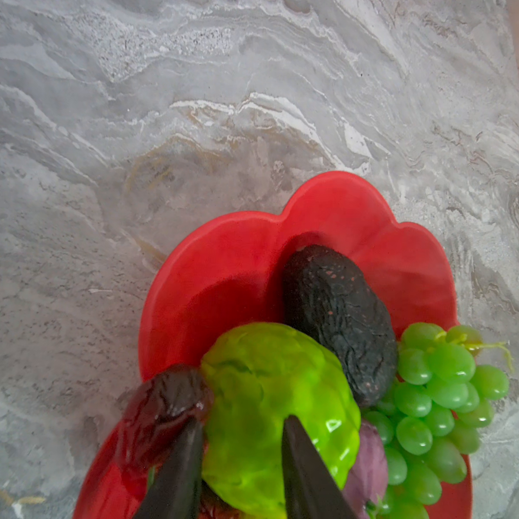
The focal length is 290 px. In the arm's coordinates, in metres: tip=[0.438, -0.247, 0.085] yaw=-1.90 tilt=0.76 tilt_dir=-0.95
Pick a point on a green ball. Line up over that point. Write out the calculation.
Green ball: pixel (270, 373)
Going straight down, the gripper lands at: (211, 415)
Gap right in the image: about 0.019 m
Gap up in the image: about 0.015 m
Image right, in the arm's axes = (cos(yaw), sin(yaw)) = (cos(-1.90), sin(-1.90)) = (-0.323, -0.946)
Image up, in the arm's axes = (-sin(yaw), cos(yaw)) = (0.946, -0.323)
Move = gap right * image right + gap up * image up = 0.019 * (-0.323, -0.946) + 0.015 * (0.946, -0.323) = (0.008, -0.023) m
New position = tip + move = (0.438, -0.247) + (0.008, -0.023) = (0.446, -0.270) m
Distance to move = sqrt(0.008^2 + (-0.023)^2) = 0.024 m
Lined up already (within 0.02 m)? 0.024 >= 0.02, so no
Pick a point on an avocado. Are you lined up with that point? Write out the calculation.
Avocado: pixel (334, 309)
Going straight down, the gripper lands at: (211, 415)
Gap right in the image: about 0.068 m
Gap up in the image: about 0.038 m
Image right, in the arm's axes = (cos(yaw), sin(yaw)) = (cos(-1.90), sin(-1.90)) = (-0.323, -0.946)
Image up, in the arm's axes = (-sin(yaw), cos(yaw)) = (0.946, -0.323)
Move = gap right * image right + gap up * image up = 0.068 * (-0.323, -0.946) + 0.038 * (0.946, -0.323) = (0.014, -0.077) m
New position = tip + move = (0.438, -0.247) + (0.014, -0.077) = (0.452, -0.324) m
Distance to move = sqrt(0.014^2 + (-0.077)^2) = 0.078 m
Lined up (within 0.02 m)? 0.078 >= 0.02, so no
